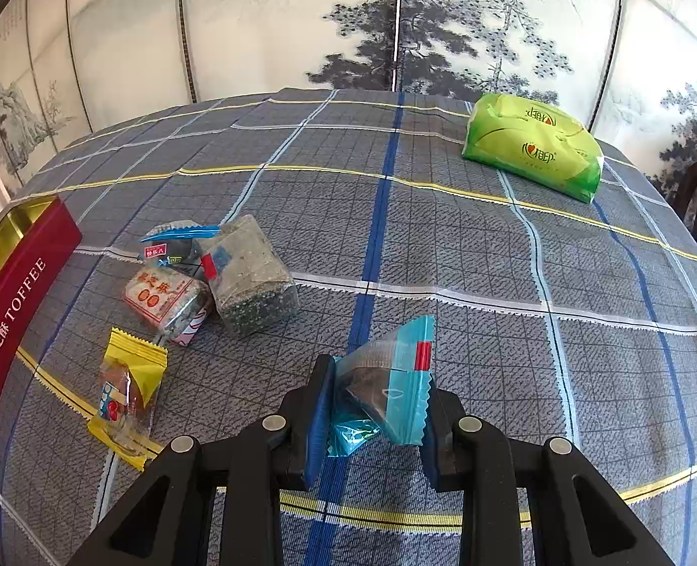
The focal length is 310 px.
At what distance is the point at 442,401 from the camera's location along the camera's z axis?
0.085m

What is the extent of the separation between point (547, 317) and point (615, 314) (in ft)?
0.196

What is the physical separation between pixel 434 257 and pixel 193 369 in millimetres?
142

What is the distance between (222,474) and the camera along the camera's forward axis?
2.53 inches

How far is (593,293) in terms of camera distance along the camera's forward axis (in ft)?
0.495

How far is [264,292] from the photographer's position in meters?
0.126

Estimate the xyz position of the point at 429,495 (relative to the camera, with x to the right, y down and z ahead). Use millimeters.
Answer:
(29, 79, 91)

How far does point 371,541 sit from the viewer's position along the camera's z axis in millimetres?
81

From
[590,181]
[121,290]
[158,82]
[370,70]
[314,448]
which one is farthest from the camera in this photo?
[158,82]

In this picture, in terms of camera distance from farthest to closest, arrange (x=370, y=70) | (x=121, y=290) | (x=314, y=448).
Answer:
(x=370, y=70), (x=121, y=290), (x=314, y=448)

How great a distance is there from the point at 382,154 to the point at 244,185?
124mm

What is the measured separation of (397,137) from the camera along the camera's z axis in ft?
0.931

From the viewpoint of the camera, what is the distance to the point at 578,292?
15.2cm

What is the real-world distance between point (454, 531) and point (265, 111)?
1.496 feet

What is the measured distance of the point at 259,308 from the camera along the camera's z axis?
13.2 centimetres

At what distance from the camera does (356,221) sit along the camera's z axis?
0.640ft

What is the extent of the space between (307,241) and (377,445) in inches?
4.76

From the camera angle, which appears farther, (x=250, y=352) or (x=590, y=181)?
(x=590, y=181)

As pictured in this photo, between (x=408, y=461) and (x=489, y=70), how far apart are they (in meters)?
0.665

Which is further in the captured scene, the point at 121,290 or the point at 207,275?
the point at 121,290

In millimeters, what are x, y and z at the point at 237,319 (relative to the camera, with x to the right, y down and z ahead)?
(-49, 16, 129)

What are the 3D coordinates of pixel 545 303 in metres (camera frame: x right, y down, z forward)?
(0.111, 0.012, 0.147)

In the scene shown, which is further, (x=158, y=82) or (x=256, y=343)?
(x=158, y=82)
